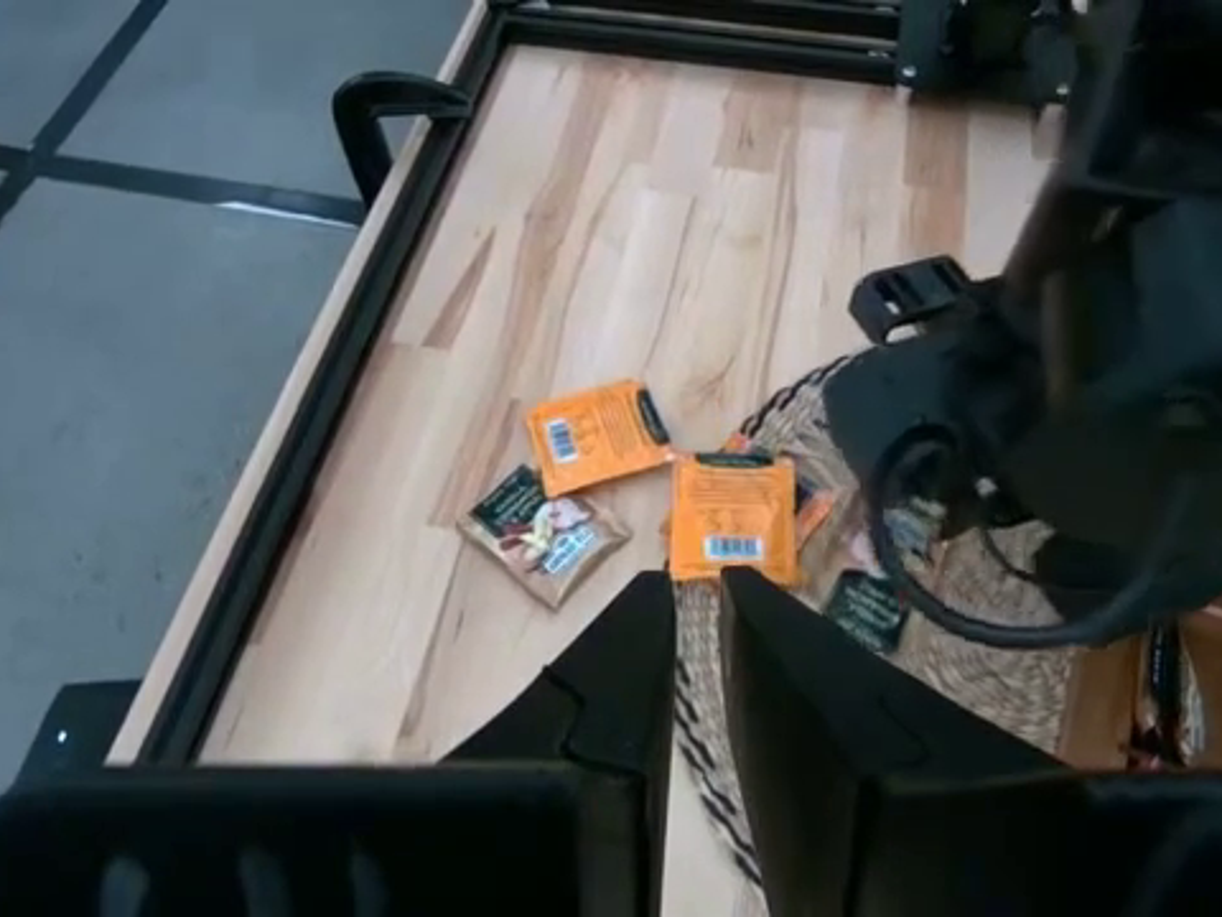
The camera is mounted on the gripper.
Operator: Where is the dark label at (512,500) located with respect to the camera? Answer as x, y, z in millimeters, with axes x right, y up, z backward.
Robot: (-62, -19, -461)
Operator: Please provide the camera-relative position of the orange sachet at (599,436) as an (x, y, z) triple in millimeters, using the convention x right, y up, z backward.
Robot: (-14, 17, -475)
